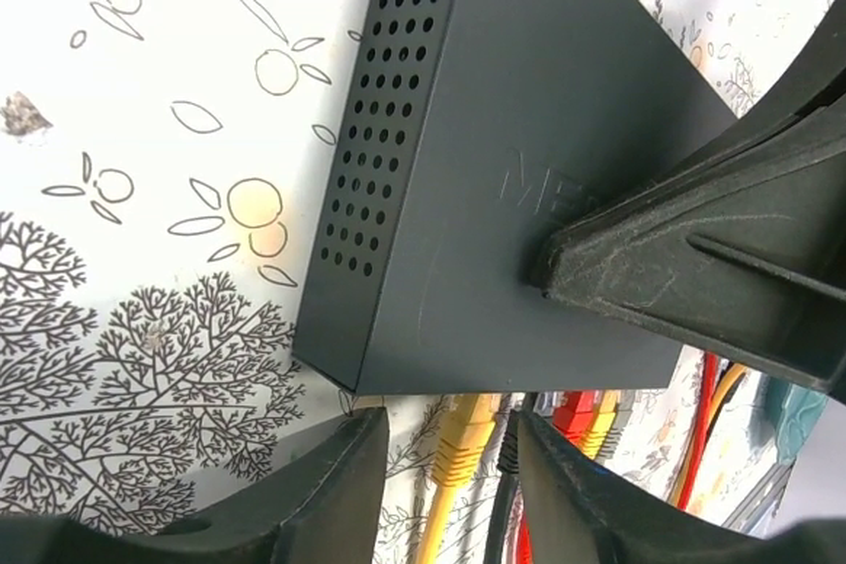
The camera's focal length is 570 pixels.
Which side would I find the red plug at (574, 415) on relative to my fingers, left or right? For the red plug at (574, 415), it's right.
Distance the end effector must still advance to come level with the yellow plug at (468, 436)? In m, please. Close to 0.008 m.
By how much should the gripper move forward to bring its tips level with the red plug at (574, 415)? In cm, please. Looks like 3.6 cm.
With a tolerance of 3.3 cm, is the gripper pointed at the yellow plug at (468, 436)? yes
